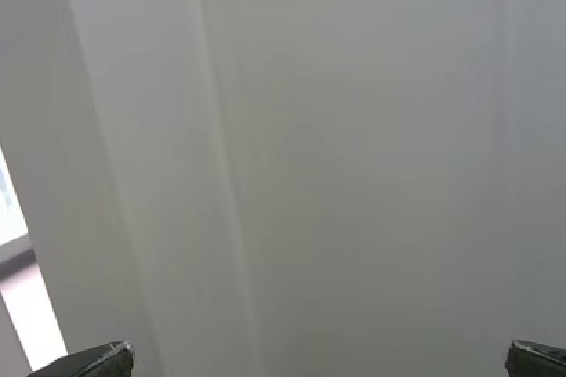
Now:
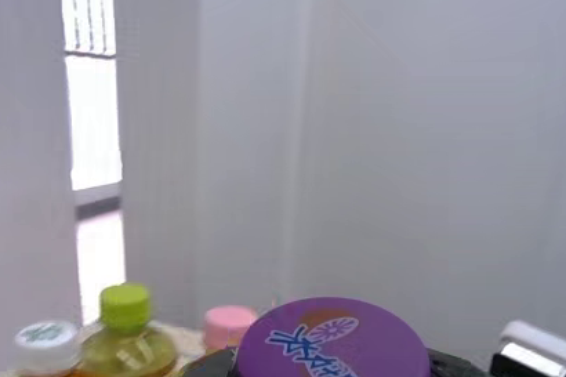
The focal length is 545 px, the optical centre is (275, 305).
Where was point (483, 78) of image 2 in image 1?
[450, 10]
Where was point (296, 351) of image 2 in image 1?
moved
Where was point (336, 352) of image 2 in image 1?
moved
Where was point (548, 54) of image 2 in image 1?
out of view
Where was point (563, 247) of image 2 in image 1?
out of view
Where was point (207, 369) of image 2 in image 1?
on the gripper
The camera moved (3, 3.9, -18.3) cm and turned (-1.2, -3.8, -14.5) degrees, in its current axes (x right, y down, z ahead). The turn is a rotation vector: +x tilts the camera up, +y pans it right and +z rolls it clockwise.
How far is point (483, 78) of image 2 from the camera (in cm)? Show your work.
Same point in image 1: (450, 10)
Lens distortion: small
Without the rotation = (450, 10) rotated by (1.2, 3.8, 14.5) degrees = (566, 47)
Shift in x = 566 - 483 = 83 px
Pixels from centre = 566 - 275 = 291 px
Depth = (focal length × move right - pixels from centre × move ahead) / shift = (545 × 3 - 291 × (-18.3)) / 83 = (1635 - (-5325.3)) / 83 = 6960.3 / 83 = 83.9 cm
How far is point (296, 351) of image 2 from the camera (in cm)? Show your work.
Same point in image 1: it moved, so can't triangulate
Depth ≈ 8.7 cm
